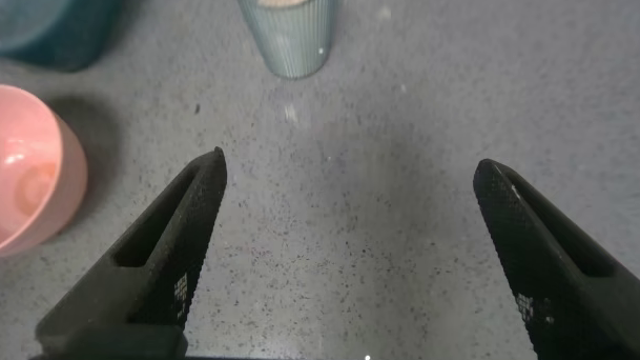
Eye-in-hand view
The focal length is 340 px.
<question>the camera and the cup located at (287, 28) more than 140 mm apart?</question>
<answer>yes</answer>
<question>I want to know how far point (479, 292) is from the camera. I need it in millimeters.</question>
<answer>294</answer>
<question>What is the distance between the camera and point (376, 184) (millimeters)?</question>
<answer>323</answer>
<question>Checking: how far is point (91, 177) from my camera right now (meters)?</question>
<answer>0.335</answer>
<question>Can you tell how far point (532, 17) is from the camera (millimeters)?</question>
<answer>367</answer>
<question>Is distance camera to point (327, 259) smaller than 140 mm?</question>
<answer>no</answer>
